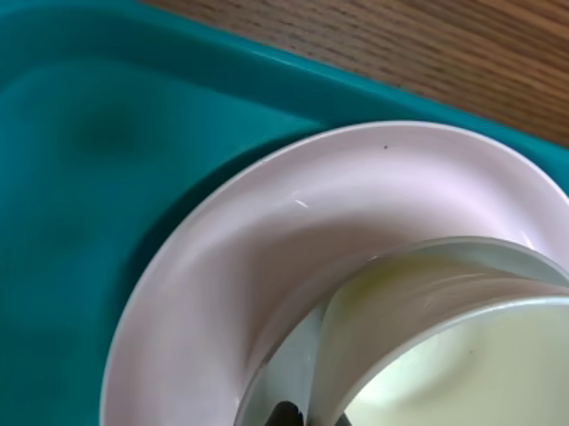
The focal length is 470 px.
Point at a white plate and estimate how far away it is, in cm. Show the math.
Location: (381, 186)
Endpoints: (101, 407), (541, 170)
Span in the image = √((541 - 101)² + (407 - 170)²) = 500 px
Real span ≈ 15.9 cm
Distance from the camera = focal length · real span / span in the image = 470 · 15.9 / 500 = 14.9 cm
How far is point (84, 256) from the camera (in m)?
0.145
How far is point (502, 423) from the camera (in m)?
0.134
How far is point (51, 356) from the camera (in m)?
0.149
